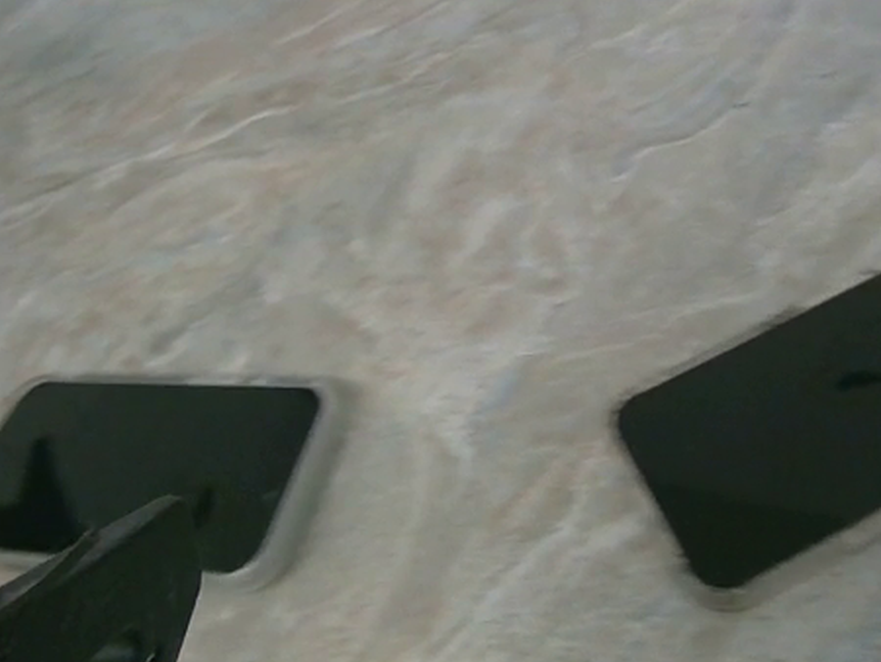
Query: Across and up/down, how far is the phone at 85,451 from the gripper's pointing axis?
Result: left by 18.0cm, down by 11.7cm
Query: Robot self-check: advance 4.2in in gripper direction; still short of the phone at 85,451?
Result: yes
